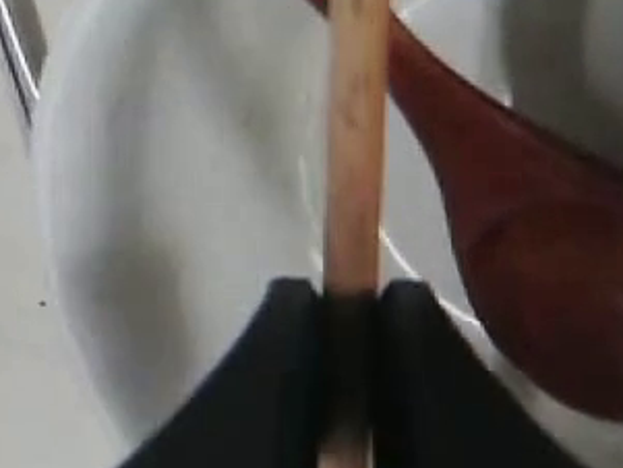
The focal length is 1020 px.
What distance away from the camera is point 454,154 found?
13.9 centimetres

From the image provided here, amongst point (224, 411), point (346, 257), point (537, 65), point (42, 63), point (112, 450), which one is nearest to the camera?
point (224, 411)

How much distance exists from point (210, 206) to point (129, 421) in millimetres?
35

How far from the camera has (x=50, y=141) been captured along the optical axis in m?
0.138

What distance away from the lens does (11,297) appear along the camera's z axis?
24.3 centimetres

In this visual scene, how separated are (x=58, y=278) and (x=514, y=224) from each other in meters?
0.065

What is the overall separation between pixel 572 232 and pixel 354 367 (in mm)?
44

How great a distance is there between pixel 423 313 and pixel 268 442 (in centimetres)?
3.0

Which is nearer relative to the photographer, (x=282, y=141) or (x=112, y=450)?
(x=282, y=141)

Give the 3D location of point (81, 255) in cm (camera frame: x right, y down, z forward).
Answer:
(-3.3, 0.3, 15.0)

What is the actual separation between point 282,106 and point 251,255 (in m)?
0.027

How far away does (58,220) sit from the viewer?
0.146m

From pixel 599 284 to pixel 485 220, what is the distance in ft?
0.058

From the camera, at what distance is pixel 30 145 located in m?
0.218

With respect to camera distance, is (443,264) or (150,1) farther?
(443,264)

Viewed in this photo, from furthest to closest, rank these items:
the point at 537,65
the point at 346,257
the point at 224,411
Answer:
the point at 537,65
the point at 346,257
the point at 224,411

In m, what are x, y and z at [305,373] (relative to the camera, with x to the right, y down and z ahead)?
(-0.001, 0.013, 0.102)

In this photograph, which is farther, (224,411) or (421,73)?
(421,73)

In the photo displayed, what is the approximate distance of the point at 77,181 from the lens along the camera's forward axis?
0.144 m

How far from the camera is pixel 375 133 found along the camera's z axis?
0.107 meters

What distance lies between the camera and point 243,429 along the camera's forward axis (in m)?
0.085

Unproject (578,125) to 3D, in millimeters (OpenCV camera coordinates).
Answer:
(42, -17, 160)

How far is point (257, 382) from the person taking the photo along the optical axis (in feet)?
0.305
